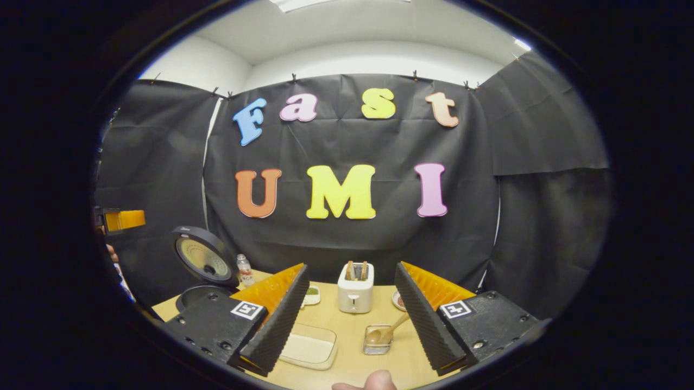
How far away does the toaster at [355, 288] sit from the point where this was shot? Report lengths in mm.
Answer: 497 millimetres from the camera.
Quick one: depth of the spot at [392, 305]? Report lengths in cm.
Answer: 54.3 centimetres.
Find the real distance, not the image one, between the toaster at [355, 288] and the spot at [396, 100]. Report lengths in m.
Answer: About 1.114 metres.
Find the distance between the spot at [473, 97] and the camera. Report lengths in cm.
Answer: The camera is 80.8 centimetres from the spot at [473, 97].
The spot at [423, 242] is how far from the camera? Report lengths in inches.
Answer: Roughly 32.3 inches from the viewpoint.
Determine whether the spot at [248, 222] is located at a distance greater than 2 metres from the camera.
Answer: Nope
